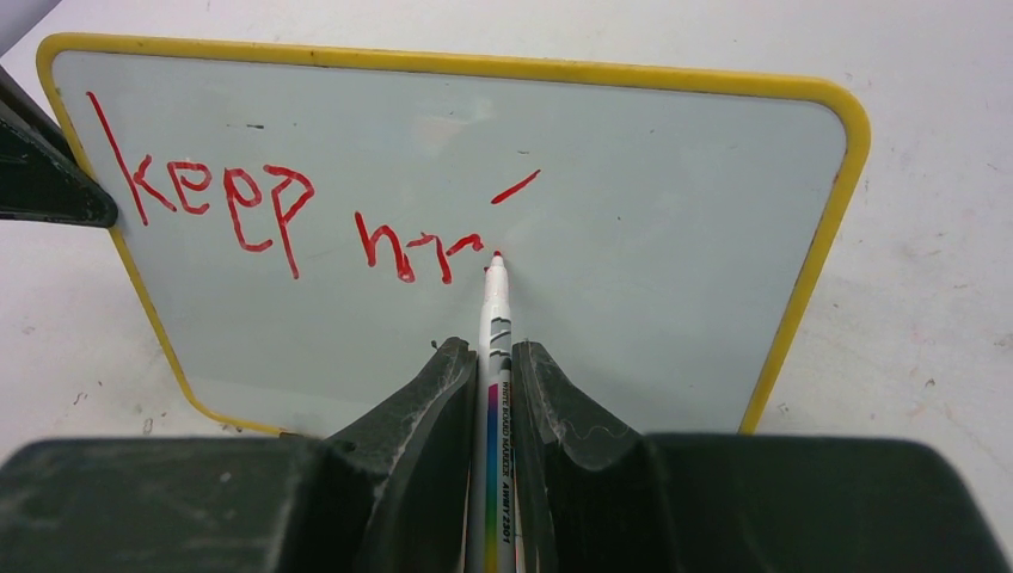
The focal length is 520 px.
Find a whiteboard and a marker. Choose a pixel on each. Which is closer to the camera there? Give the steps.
Whiteboard: at (652, 182), depth: about 17.9 cm
Marker: at (490, 494), depth: about 10.8 cm
Comparison: 10.8 < 17.9
Answer: marker
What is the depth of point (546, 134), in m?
0.18
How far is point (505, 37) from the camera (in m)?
0.49
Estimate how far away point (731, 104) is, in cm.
15.9
